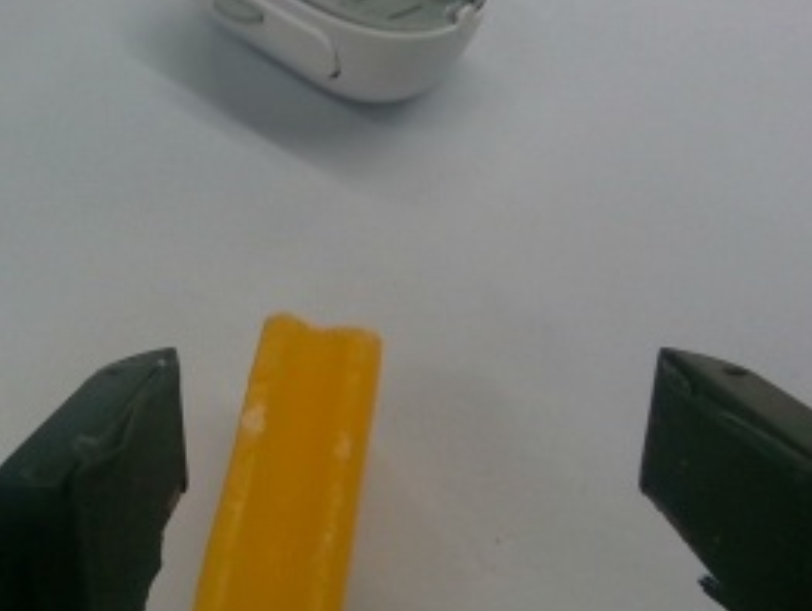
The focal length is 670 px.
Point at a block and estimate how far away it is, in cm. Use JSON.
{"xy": [283, 516], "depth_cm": 13.5}
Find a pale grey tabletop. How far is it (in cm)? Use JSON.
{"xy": [664, 215], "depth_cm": 25.8}
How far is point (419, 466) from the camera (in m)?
0.211
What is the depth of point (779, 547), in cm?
7.3
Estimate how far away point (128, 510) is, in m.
0.079
